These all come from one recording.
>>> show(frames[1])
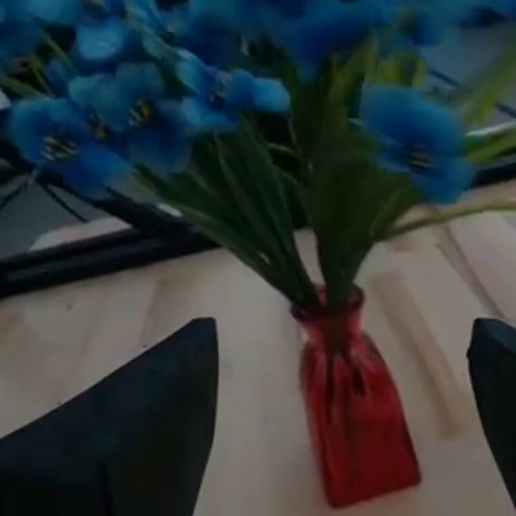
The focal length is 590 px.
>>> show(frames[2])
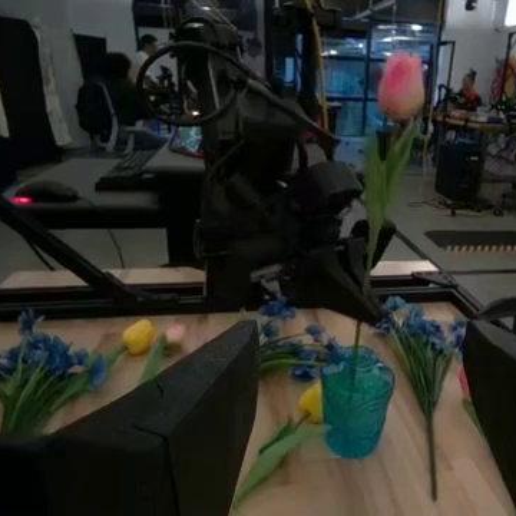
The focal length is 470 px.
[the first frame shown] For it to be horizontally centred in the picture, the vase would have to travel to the left.
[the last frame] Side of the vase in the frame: right.
